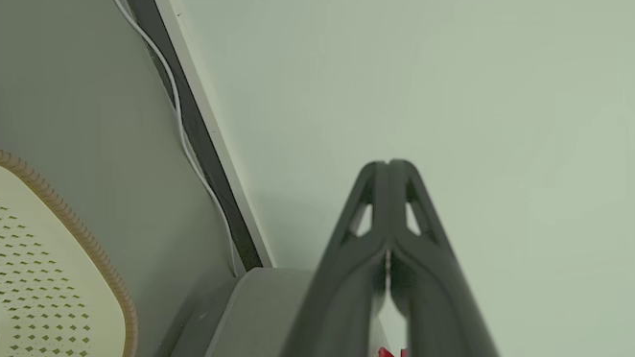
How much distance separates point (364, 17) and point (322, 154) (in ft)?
0.77

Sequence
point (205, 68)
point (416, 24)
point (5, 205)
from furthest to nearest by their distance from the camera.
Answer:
1. point (205, 68)
2. point (416, 24)
3. point (5, 205)

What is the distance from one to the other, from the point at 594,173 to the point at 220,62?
20.94 inches

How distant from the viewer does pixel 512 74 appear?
55.7cm

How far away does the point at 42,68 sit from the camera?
53.0 centimetres

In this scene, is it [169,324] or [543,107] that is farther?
[169,324]

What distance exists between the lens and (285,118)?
696 millimetres

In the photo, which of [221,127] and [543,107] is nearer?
[543,107]

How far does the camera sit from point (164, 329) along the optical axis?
73.4 cm

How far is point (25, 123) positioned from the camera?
1.714 feet

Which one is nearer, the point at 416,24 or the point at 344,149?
the point at 416,24

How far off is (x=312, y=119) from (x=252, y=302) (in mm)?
267

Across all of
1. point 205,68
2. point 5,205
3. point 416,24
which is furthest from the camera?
point 205,68

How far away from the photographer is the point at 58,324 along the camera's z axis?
460 millimetres

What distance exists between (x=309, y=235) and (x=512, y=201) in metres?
0.36

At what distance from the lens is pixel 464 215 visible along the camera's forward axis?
0.69m

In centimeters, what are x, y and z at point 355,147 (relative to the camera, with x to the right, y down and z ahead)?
(5.7, -4.6, 70.1)

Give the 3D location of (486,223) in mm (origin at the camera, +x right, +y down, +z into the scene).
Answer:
(257, 69, 696)

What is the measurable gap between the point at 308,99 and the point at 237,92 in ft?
0.34

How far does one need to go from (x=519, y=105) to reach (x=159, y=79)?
508mm

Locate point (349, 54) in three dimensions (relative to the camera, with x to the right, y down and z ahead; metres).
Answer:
(0.041, -0.160, 0.598)

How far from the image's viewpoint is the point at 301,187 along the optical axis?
786 millimetres

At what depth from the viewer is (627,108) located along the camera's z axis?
529 millimetres
